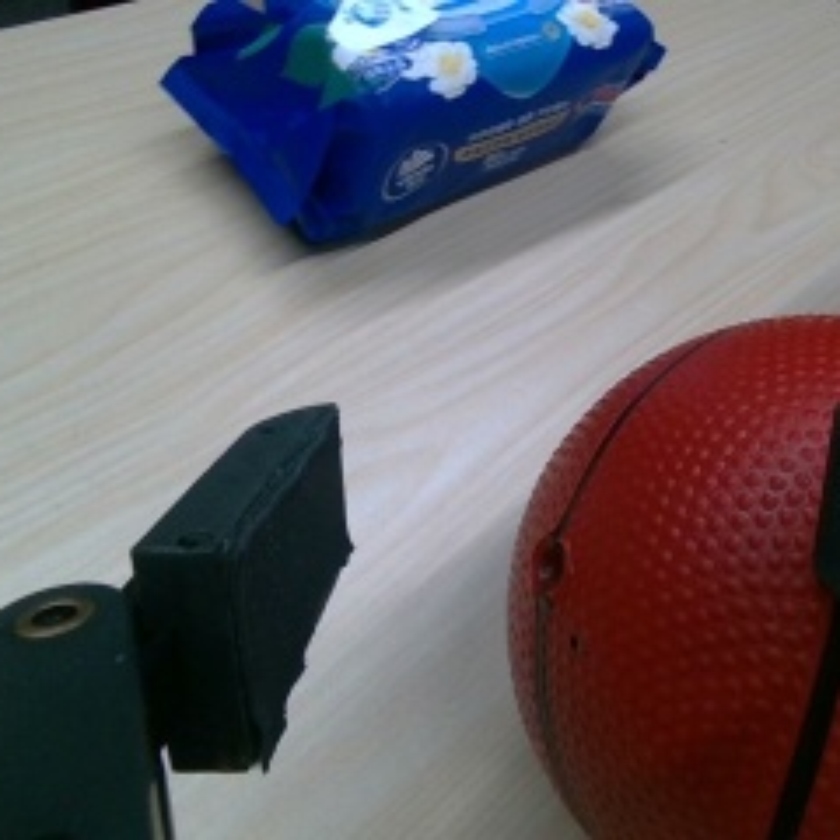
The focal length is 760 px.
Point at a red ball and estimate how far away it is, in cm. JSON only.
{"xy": [673, 649], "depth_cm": 11.3}
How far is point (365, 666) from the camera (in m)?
0.206
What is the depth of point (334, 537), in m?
0.097
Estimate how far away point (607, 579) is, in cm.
12.6
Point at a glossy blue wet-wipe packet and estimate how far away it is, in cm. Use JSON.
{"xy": [376, 103], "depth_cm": 26.8}
